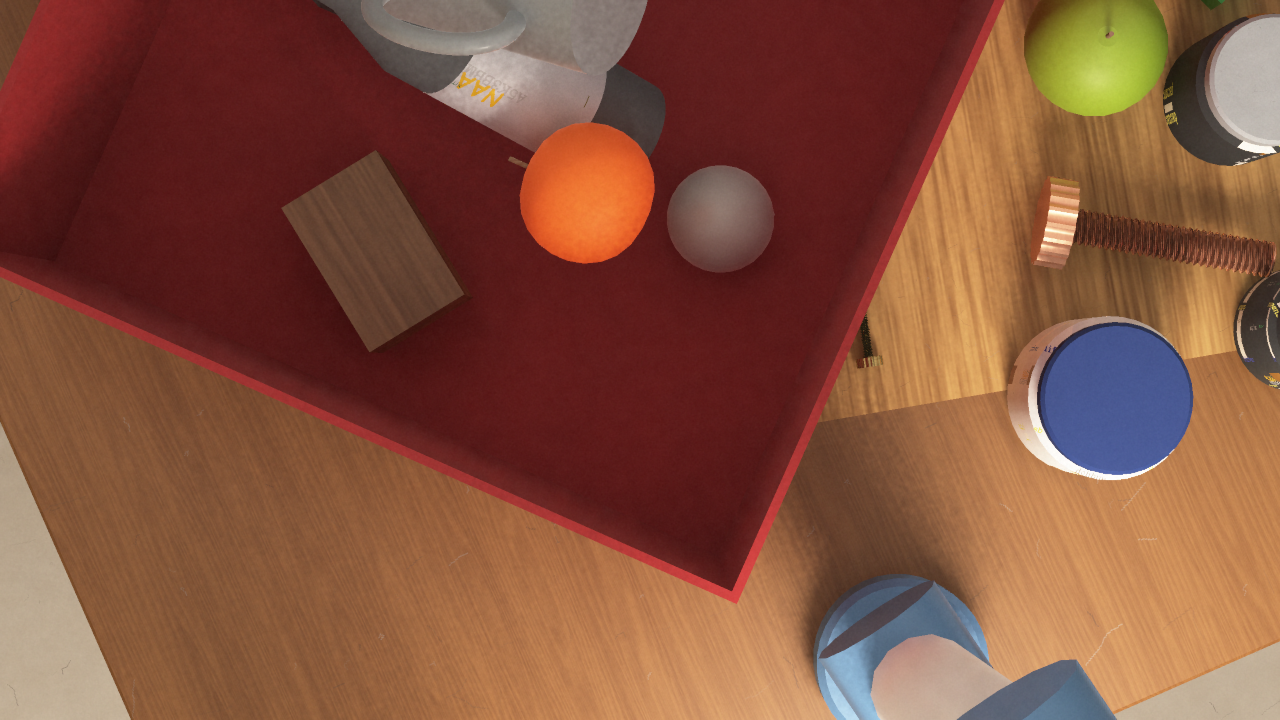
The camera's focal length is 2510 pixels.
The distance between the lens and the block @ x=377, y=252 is 1.3 m.
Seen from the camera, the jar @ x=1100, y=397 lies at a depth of 1.3 m.
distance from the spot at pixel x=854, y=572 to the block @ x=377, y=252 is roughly 0.3 m
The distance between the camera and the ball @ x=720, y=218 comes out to 1.3 m.
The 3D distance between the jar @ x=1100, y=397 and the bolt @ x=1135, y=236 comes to 0.1 m.
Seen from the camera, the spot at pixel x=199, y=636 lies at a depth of 1.4 m.
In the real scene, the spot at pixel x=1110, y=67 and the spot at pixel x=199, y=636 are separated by 0.6 m, point to point.
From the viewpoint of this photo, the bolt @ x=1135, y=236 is 1.3 m away.
